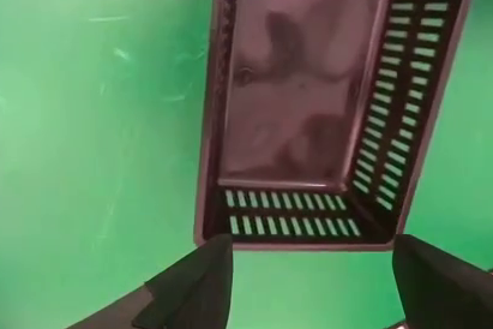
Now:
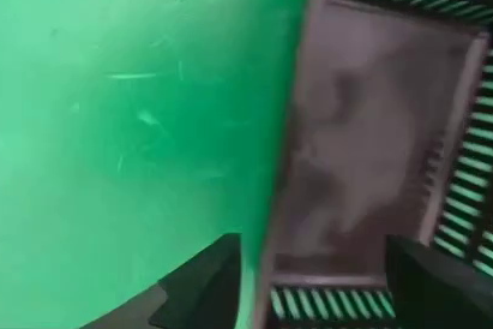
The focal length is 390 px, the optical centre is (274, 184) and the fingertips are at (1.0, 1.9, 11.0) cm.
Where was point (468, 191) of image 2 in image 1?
[380, 108]
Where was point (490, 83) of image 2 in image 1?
[394, 18]
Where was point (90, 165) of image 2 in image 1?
[79, 91]
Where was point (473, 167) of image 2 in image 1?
[383, 88]
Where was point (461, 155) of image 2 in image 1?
[377, 79]
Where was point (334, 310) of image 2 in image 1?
[275, 203]
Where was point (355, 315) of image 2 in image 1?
[293, 207]
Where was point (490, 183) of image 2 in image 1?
[393, 99]
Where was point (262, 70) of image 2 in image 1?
[207, 13]
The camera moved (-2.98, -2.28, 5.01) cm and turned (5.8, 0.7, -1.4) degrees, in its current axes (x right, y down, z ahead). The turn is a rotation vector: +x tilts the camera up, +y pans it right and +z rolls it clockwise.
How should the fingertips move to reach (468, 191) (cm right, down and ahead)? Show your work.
In image 1: (380, 108)
Lens distortion: small
With the camera's turn undone = (380, 108) rotated by (-5.8, -0.7, 1.4) degrees = (375, 151)
Parallax in x = 375 - 468 = -93 px
Pixels from centre = 375 - 274 = 101 px
Depth = (focal length * move right - pixels from centre * move ahead) / parallax = (390 * (-2.98) - 101 * 5.01) / (-93) = (-1162.2 - 506.01) / (-93) = -1668.21 / (-93) = 17.9 cm
Right of the camera = (x - centre x) * depth / focal length = (468 - 274) * 17.9 / 390 = 8.9 cm
Down from the camera = (y - centre y) * depth / focal length = (191 - 184) * 17.9 / 390 = 0.3 cm
Offset = (right, down, depth) - fingertips = (8.9, 0.3, 17.9) - (1.0, 1.9, 11.0) = (7.9, -1.6, 6.9) cm
Between the fingers? no
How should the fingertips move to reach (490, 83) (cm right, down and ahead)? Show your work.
In image 1: (394, 18)
Lens distortion: small
With the camera's turn undone = (394, 18) rotated by (-5.8, -0.7, 1.4) degrees = (388, 66)
Parallax in x = 388 - 490 = -102 px
Pixels from centre = 388 - 274 = 114 px
Depth = (focal length * move right - pixels from centre * move ahead) / parallax = (390 * (-2.98) - 114 * 5.01) / (-102) = (-1162.2 - 571.14) / (-102) = -1733.34 / (-102) = 17.0 cm
Right of the camera = (x - centre x) * depth / focal length = (490 - 274) * 17.0 / 390 = 9.4 cm
Down from the camera = (y - centre y) * depth / focal length = (83 - 184) * 17.0 / 390 = -4.4 cm
Offset = (right, down, depth) - fingertips = (9.4, -4.4, 17.0) - (1.0, 1.9, 11.0) = (8.4, -6.3, 6.0) cm
Between the fingers? no
